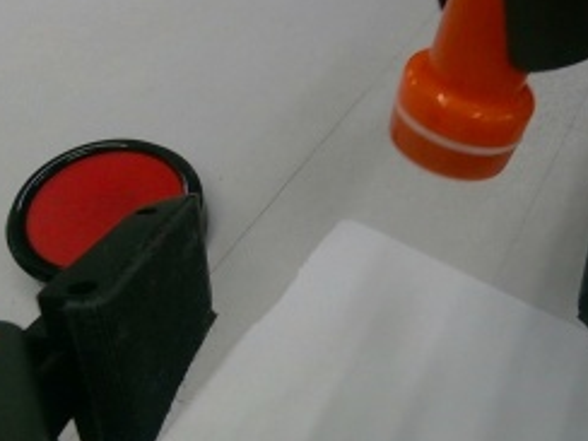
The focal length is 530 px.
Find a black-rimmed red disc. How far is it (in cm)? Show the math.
Pixel: (107, 177)
Edge pixels: (9, 242), (171, 152)
Apparent size = sqrt((171 - 9)^2 + (242 - 152)^2) = 185 px
Real size ≈ 6.5 cm
Depth = focal length * real size / apparent size = 530 * 6.5 / 185 = 18.6 cm
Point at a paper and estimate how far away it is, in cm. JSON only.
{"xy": [413, 430], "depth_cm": 16.4}
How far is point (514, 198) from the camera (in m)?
0.220
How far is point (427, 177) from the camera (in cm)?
22.3
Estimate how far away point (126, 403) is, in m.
0.074
